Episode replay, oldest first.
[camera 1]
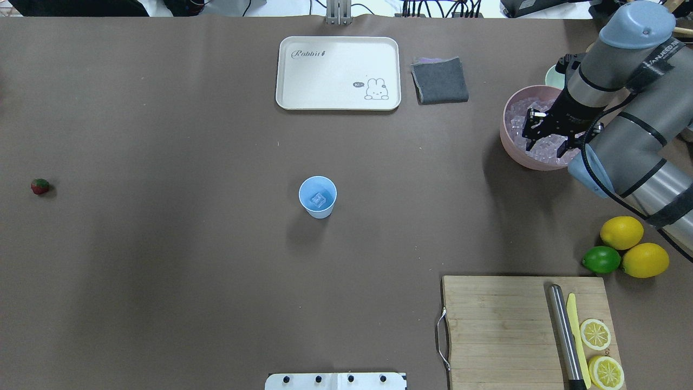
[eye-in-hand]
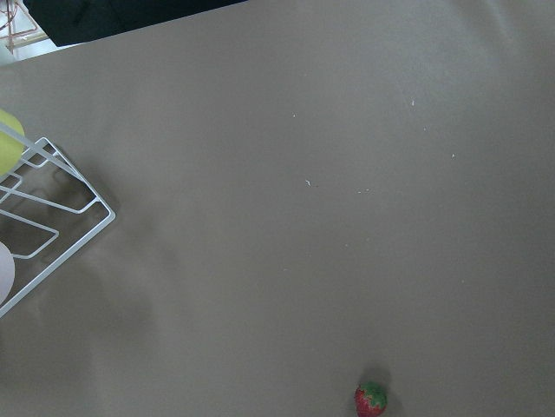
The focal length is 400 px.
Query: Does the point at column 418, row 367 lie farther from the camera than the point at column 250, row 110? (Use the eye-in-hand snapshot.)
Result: No.
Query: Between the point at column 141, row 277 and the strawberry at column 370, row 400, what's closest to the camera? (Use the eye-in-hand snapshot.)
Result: strawberry at column 370, row 400
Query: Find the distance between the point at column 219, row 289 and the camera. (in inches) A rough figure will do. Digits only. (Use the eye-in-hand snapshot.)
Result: 17
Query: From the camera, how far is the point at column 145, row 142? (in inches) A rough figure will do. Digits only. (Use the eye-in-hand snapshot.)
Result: 19
